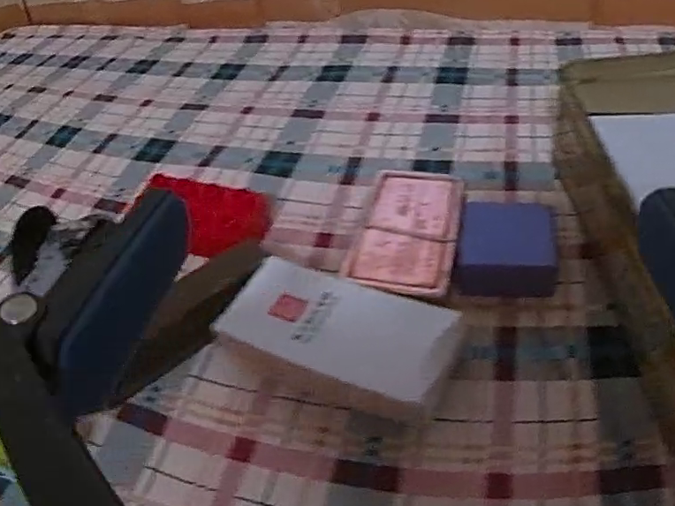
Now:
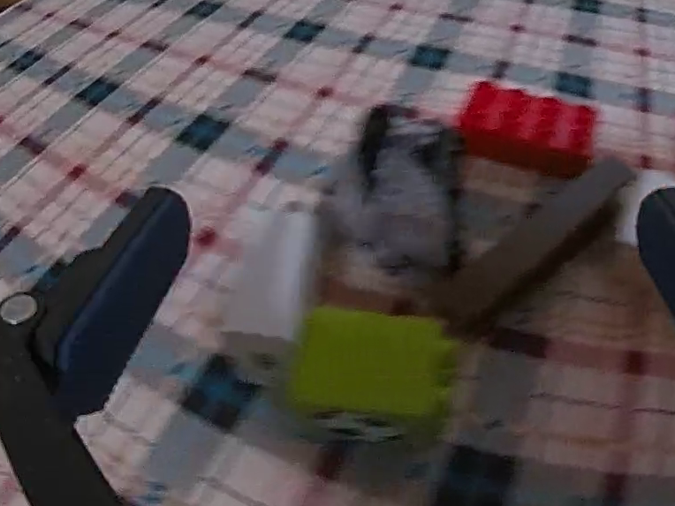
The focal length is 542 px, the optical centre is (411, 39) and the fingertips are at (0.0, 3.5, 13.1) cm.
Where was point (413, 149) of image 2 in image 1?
[66, 242]
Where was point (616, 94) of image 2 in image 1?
[324, 167]
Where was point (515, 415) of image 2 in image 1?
[127, 481]
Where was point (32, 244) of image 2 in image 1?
out of view
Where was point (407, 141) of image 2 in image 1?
[62, 236]
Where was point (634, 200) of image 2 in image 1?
[245, 287]
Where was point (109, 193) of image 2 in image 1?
out of view
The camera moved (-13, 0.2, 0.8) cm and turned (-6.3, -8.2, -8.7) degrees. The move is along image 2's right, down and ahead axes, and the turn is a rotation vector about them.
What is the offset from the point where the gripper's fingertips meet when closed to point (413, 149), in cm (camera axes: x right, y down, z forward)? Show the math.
Same point in image 1: (66, 242)
Lens distortion: too large to triangulate
Depth by eye ≈ 20.3 cm
Right of the camera = (x - centre x) × depth / focal length = (413 - 411) × 20.3 / 542 = 0.1 cm
Down from the camera = (y - centre y) × depth / focal length = (149 - 39) × 20.3 / 542 = 4.1 cm
Offset = (right, down, depth) - fingertips = (0.1, 4.1, 20.3) - (0.0, 3.5, 13.1) = (0.1, 0.6, 7.2) cm
If I closed now, would that point be between the fingertips? no
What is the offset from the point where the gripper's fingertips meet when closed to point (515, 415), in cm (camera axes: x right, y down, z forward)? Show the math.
Same point in image 1: (127, 481)
Lens distortion: too large to triangulate
Depth by eye ≈ 13.6 cm
Right of the camera ≈ 3.2 cm
Down from the camera ≈ 11.7 cm
Offset = (right, down, depth) - fingertips = (3.2, 11.7, 13.6) - (0.0, 3.5, 13.1) = (3.2, 8.2, 0.5) cm
If I closed now, would that point be between the fingertips? no
